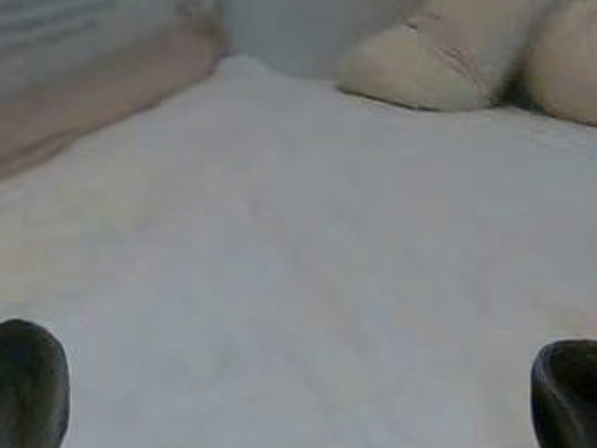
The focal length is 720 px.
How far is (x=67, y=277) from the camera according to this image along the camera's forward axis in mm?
488

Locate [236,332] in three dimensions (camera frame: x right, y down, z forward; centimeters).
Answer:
(-3.9, 6.9, 44.1)

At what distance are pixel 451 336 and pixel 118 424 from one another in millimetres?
225

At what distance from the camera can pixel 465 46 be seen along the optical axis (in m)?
1.100

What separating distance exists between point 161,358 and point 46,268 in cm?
14.3

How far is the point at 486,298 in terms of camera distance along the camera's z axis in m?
0.518

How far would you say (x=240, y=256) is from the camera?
544 mm

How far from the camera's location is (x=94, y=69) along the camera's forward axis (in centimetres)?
87.5

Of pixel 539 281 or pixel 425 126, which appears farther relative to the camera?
pixel 425 126

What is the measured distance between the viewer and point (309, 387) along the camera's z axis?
39.3cm

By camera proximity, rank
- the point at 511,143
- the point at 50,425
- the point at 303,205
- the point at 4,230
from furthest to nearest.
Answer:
the point at 511,143 > the point at 303,205 > the point at 4,230 > the point at 50,425

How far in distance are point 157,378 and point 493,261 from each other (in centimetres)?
31.0

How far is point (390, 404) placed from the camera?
1.266 ft

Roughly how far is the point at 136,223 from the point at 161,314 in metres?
0.156

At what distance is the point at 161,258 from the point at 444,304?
0.209 m

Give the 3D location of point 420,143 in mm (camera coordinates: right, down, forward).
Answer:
(144, -94, 887)

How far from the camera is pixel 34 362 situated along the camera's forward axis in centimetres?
8.7

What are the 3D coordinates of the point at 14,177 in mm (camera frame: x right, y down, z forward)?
(-270, -44, 666)

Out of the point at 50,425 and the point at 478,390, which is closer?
the point at 50,425

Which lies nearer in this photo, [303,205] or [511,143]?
[303,205]

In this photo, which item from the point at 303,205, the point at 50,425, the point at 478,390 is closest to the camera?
the point at 50,425

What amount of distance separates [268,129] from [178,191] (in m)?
0.243

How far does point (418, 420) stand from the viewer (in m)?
0.375
